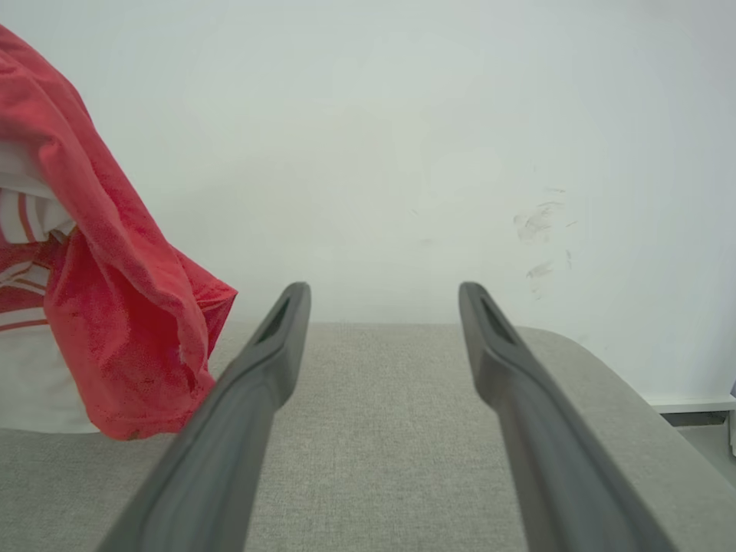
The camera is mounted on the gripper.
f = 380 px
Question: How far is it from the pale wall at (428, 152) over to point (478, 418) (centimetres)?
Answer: 41.0 cm

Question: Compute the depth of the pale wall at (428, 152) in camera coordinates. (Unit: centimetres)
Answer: 58.4 cm

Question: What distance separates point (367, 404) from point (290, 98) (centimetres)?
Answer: 45.0 cm

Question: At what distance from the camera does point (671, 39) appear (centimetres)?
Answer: 53.0 cm

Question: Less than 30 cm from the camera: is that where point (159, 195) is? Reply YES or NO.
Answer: NO

